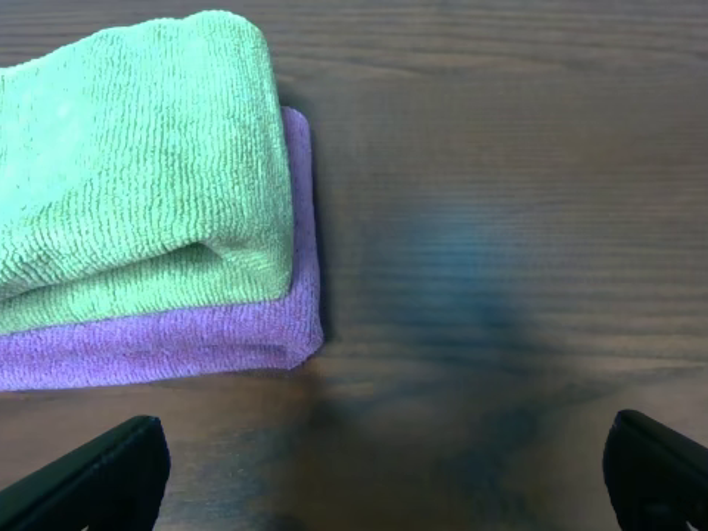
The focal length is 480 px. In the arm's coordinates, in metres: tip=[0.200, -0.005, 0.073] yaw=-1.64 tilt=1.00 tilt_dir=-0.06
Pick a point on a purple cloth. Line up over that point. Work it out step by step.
Purple cloth: at (188, 341)
Where the gripper would land: (373, 488)
Gap right in the picture ~ -0.066 m
Gap up in the picture ~ 0.044 m
Picture right, in the arm's axes = (cos(yaw), sin(yaw)) = (cos(-1.64), sin(-1.64)) = (-0.069, -0.998)
Picture up, in the arm's axes = (-sin(yaw), cos(yaw)) = (0.998, -0.069)
Move = gap right * picture right + gap up * picture up = -0.066 * (-0.069, -0.998) + 0.044 * (0.998, -0.069) = (0.048, 0.063) m
Goal = tip + move = (0.200, -0.005) + (0.048, 0.063) = (0.248, 0.058) m
Distance to move = sqrt(0.048**2 + 0.063**2) = 0.079 m
Lined up before the move (within 0.02 m)? 0.079 >= 0.02, so no
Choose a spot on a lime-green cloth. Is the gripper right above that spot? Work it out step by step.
Lime-green cloth: at (96, 182)
Where the gripper would land: (373, 488)
Gap right in the picture ~ -0.079 m
Gap up in the picture ~ 0.069 m
Picture right, in the arm's axes = (cos(yaw), sin(yaw)) = (cos(-1.64), sin(-1.64)) = (-0.069, -0.998)
Picture up, in the arm's axes = (-sin(yaw), cos(yaw)) = (0.998, -0.069)
Move = gap right * picture right + gap up * picture up = -0.079 * (-0.069, -0.998) + 0.069 * (0.998, -0.069) = (0.074, 0.074) m
Goal = tip + move = (0.200, -0.005) + (0.074, 0.074) = (0.274, 0.069) m
Distance to move = sqrt(0.074**2 + 0.074**2) = 0.105 m
Lined up (within 0.02 m)? 0.105 >= 0.02, so no
